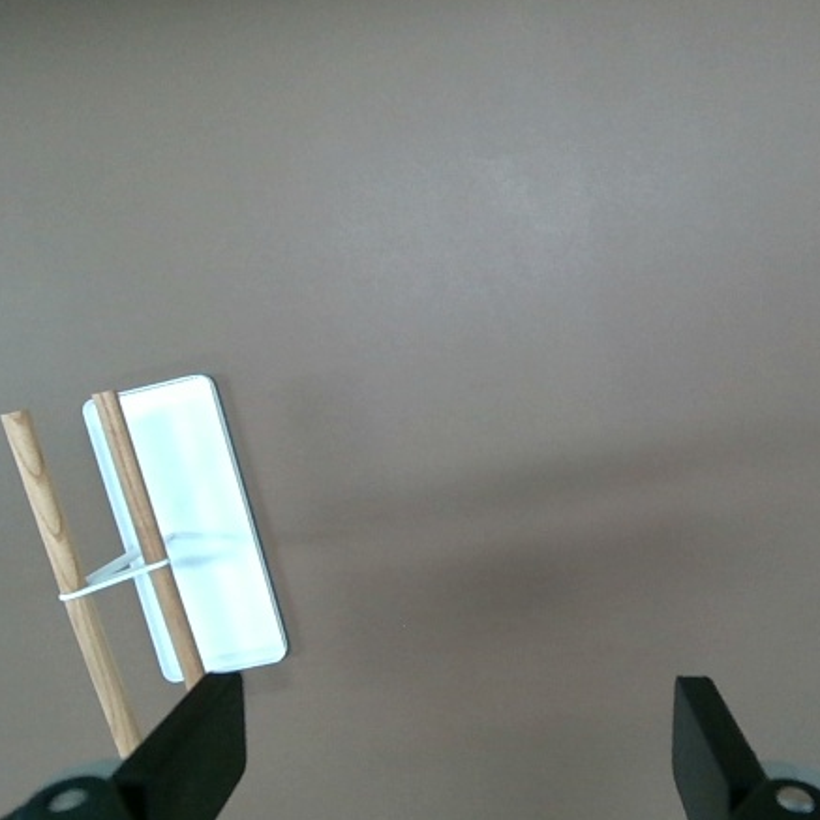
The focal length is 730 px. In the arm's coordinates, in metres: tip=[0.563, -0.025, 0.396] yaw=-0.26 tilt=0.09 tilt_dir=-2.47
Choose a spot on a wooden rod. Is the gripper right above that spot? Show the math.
Wooden rod: at (17, 425)
Going straight down, the gripper lands at: (522, 414)
Gap right in the image ≈ -0.303 m
Gap up in the image ≈ 0.019 m
Image right, in the arm's axes = (cos(yaw), sin(yaw)) = (cos(-0.26), sin(-0.26)) = (0.966, -0.257)
Image up, in the arm's axes = (-sin(yaw), cos(yaw)) = (0.257, 0.966)
Move = gap right * image right + gap up * image up = -0.303 * (0.966, -0.257) + 0.019 * (0.257, 0.966) = (-0.288, 0.096) m
New position = tip + move = (0.563, -0.025) + (-0.288, 0.096) = (0.275, 0.071) m
Length of the move = sqrt((-0.288)^2 + 0.096^2) = 0.304 m
Lined up (within 0.02 m)? 0.304 >= 0.02, so no
